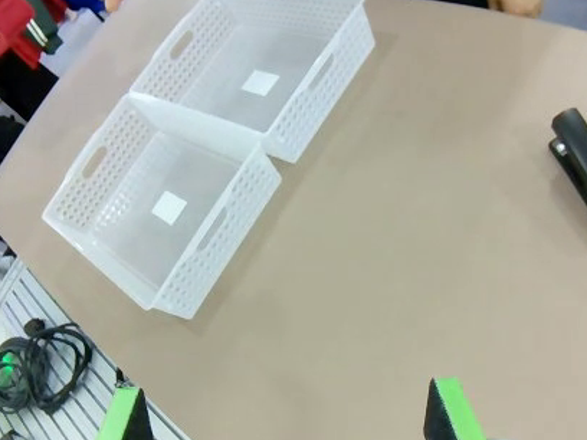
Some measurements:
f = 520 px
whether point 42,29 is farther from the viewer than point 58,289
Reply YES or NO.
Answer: YES.
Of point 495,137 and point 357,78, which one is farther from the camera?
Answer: Point 357,78.
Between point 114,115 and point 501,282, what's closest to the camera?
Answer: Point 501,282.
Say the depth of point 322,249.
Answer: About 533 mm.
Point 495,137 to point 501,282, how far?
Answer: About 155 mm.
